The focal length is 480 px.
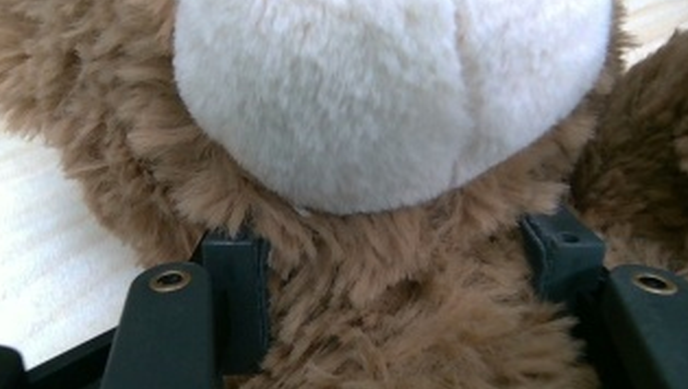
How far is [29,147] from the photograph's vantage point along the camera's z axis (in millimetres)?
150

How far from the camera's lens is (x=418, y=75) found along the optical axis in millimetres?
66

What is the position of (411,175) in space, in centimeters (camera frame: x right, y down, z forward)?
(1.1, -0.3, 7.6)

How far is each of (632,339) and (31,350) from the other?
0.139m

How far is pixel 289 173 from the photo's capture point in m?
0.077

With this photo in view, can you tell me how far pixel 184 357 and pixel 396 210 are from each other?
0.040 metres

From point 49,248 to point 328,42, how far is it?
0.119 metres

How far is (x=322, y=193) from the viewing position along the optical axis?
78 millimetres

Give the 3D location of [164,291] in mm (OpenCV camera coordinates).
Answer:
(-26, 14, 69)

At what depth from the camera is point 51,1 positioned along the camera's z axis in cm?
8.2

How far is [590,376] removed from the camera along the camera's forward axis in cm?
7.1

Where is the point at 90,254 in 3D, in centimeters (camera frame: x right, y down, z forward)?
(-7.5, 1.8, 13.9)

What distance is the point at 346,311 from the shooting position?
0.260 ft

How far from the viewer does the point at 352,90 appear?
0.066 metres

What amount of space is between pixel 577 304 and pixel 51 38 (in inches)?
4.01

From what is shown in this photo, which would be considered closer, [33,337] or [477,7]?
[477,7]

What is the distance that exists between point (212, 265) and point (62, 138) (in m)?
0.039

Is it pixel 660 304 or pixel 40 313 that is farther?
pixel 40 313

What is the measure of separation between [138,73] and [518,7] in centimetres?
6.4

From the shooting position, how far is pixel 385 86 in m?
0.065

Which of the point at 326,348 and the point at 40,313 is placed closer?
the point at 326,348
